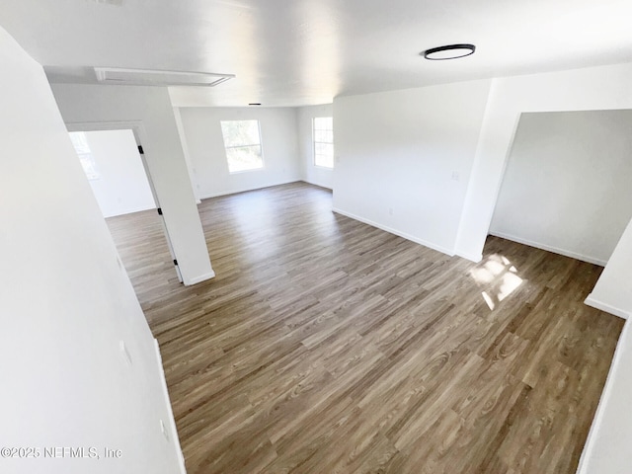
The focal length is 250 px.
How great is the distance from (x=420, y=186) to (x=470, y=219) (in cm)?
90

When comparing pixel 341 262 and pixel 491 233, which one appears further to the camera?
pixel 491 233

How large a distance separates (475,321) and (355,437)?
5.72 feet

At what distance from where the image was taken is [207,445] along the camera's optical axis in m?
1.69

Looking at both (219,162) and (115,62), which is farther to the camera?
(219,162)

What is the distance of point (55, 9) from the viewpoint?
845 mm

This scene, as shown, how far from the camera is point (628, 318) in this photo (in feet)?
8.19

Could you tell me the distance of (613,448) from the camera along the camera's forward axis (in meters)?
1.31

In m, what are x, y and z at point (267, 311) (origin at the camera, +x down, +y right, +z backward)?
(0.85, -0.56, -2.88)

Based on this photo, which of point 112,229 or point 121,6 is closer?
point 121,6

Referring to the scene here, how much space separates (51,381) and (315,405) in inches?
70.0

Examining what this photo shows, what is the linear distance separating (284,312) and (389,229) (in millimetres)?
2764

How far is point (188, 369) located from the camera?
2219 millimetres

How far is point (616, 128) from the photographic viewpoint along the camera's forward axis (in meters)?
3.07

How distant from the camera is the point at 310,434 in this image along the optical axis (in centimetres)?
175

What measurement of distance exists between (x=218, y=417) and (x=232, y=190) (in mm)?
6588

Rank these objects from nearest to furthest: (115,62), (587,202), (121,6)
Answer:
(121,6) → (115,62) → (587,202)

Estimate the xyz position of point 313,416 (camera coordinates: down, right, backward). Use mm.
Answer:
(1319, -18, -1850)

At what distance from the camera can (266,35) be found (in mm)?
1212

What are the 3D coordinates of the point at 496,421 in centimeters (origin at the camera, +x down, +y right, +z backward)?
(131, 128, -178)

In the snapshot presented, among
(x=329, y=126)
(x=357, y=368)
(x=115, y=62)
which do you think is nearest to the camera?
(x=115, y=62)

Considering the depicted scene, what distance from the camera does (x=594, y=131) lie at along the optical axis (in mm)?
3217

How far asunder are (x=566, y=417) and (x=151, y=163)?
4240 millimetres
